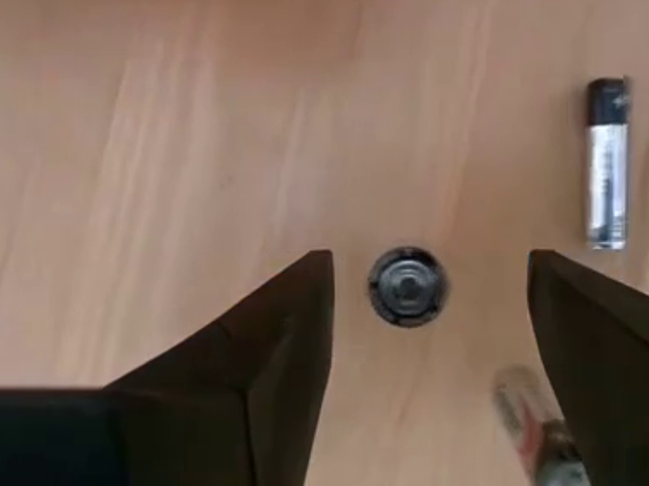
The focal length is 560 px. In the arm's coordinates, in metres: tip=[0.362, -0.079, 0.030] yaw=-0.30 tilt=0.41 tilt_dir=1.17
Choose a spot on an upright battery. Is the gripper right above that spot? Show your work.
Upright battery: pixel (407, 285)
Going straight down, the gripper lands at: (432, 280)
Error right in the image: about -0.005 m
Error up in the image: about 0.000 m
Image right, in the arm's axes = (cos(yaw), sin(yaw)) = (cos(-0.30), sin(-0.30)) = (0.955, -0.296)
Image up, in the arm's axes = (-sin(yaw), cos(yaw)) = (0.296, 0.955)
Move = error right * image right + error up * image up = -0.005 * (0.955, -0.296) + 0.000 * (0.296, 0.955) = (-0.005, 0.001) m
Target = tip + move = (0.362, -0.079) + (-0.005, 0.001) = (0.357, -0.078) m
Length of the move = sqrt((-0.005)^2 + 0.001^2) = 0.005 m
Lined up (within 0.02 m)? 0.005 < 0.02, so yes
